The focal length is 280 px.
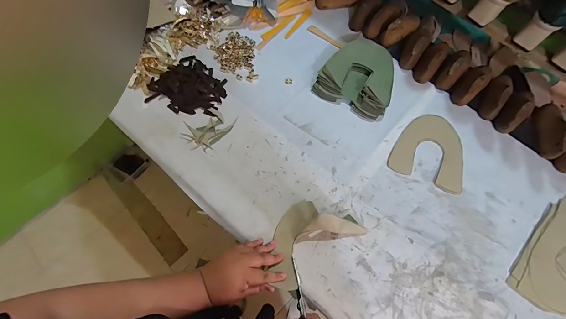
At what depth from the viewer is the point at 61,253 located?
1237 mm

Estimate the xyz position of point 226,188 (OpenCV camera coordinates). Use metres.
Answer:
(-0.115, 0.060, 0.564)

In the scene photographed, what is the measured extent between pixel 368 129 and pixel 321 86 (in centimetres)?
14.6

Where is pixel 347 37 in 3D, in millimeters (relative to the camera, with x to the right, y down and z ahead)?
(171, -326, 734)

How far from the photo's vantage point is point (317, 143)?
611 mm

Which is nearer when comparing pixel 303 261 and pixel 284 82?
pixel 303 261

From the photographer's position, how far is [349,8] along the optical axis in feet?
2.486

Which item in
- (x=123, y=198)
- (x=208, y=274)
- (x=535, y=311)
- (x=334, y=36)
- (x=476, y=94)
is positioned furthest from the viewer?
(x=123, y=198)

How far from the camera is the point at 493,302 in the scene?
0.506 meters

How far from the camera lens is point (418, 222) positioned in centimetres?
55.8

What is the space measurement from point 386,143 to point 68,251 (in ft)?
4.688

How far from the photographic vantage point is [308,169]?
0.588 metres

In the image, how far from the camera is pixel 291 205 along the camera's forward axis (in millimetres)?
556

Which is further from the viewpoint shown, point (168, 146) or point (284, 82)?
point (284, 82)

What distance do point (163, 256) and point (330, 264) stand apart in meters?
0.970

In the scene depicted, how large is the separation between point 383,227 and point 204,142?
409 mm

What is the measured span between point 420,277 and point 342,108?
1.244 feet

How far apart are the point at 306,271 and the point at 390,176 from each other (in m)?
0.265

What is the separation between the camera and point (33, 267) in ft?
3.933

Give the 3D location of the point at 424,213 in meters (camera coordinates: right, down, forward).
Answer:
(0.289, 0.110, 0.566)

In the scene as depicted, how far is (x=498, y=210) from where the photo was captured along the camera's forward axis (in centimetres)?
56.9

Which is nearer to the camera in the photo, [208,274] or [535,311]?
[208,274]

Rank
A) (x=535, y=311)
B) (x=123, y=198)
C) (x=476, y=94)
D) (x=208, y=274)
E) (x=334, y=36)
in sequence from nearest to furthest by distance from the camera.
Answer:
(x=208, y=274), (x=535, y=311), (x=476, y=94), (x=334, y=36), (x=123, y=198)
